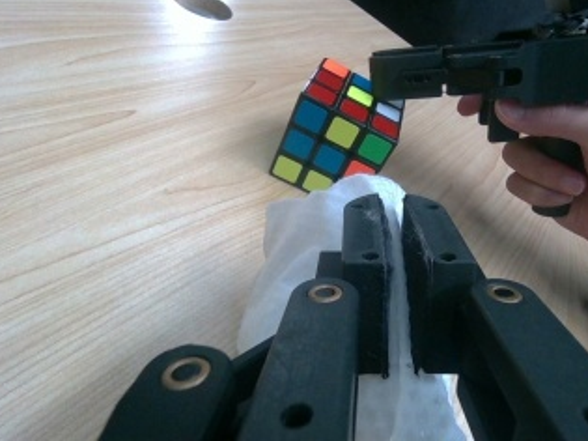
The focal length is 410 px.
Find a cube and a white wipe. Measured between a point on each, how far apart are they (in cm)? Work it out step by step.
Cube: at (340, 137), depth ≈ 22.0 cm
White wipe: at (406, 412), depth ≈ 8.3 cm
Offset in the image plane ≈ 8.5 cm
Depth offset = 22.0 - 8.3 = 13.7 cm
Straight-line distance = √(offset in the image plane² + depth offset²) = √(8.5² + 13.7²) = 16.1 cm
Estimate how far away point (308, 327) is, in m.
0.064
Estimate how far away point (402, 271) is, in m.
0.096
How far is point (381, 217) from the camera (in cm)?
9.9
